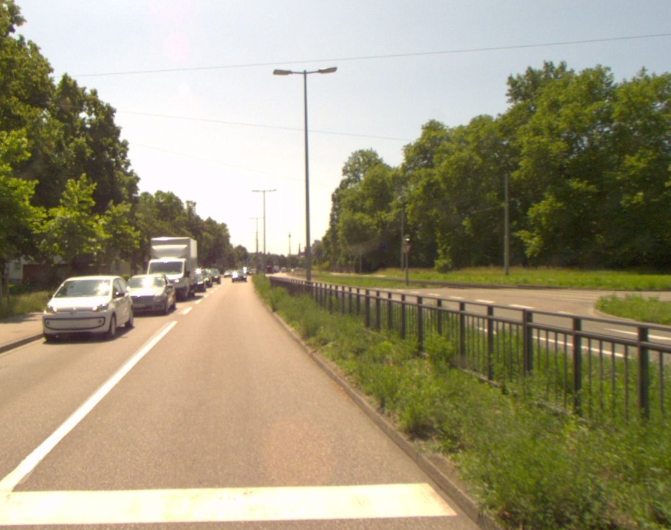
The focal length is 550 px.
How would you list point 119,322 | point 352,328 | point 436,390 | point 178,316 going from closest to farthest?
point 436,390 < point 352,328 < point 119,322 < point 178,316

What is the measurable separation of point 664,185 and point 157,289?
59728mm

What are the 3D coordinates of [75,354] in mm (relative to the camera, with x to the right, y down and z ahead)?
(-5454, 1858, 10396)

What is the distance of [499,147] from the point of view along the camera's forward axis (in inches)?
3081

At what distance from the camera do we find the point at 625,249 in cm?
6218

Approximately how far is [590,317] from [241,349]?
12639 mm

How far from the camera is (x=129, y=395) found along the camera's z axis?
6895 millimetres

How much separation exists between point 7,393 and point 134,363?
2500mm

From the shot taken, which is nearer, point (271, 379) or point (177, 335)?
point (271, 379)

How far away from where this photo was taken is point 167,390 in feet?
24.0

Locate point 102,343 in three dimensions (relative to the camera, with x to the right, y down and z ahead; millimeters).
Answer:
(-5468, 1829, 11754)

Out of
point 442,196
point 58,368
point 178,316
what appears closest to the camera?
point 58,368

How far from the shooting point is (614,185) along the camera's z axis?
64469 millimetres

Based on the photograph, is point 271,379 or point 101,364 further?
point 101,364

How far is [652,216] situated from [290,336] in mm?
58956

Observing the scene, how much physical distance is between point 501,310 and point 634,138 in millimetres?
53039

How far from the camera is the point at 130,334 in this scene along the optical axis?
44.3 feet

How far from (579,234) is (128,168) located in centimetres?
4971

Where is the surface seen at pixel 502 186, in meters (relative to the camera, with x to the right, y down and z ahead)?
(19.26, -9.72, 74.56)

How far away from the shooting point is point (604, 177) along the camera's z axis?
67546 mm

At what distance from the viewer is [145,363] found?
9.32m

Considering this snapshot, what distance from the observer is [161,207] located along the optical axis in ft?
244

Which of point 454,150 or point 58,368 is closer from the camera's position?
point 58,368
